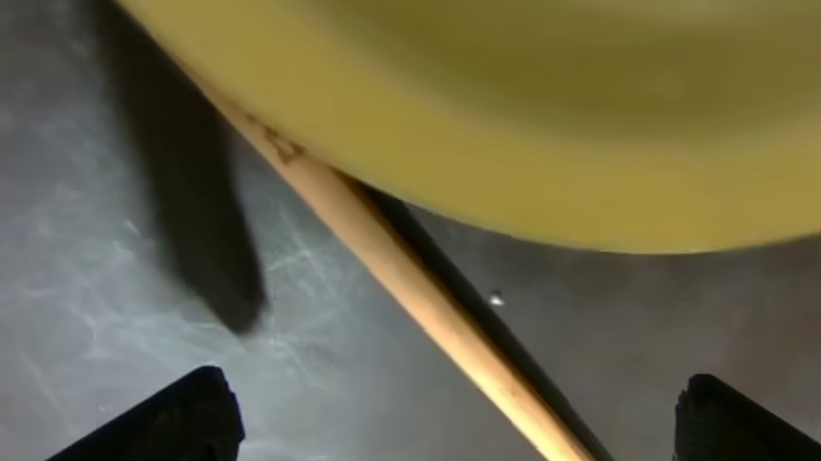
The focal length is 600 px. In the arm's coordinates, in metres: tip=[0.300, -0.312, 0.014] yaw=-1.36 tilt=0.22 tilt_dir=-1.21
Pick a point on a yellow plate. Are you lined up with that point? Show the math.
Yellow plate: at (634, 52)
Spot straight below the gripper: (431, 332)
Gap right in the picture ≈ 0.032 m
Gap up in the picture ≈ 0.050 m
Picture right, in the arm's axes = (cos(yaw), sin(yaw)) = (cos(-1.36), sin(-1.36)) = (0.209, -0.978)
Picture up, in the arm's axes = (-sin(yaw), cos(yaw)) = (0.978, 0.209)
Move = gap right × picture right + gap up × picture up = 0.032 × (0.209, -0.978) + 0.050 × (0.978, 0.209) = (0.056, -0.021) m
Target = tip + move = (0.300, -0.312) + (0.056, -0.021) = (0.356, -0.333) m
Length of the move = √(0.056² + (-0.021)²) = 0.060 m
Lined up (within 0.02 m)? 0.060 ≥ 0.02, so no
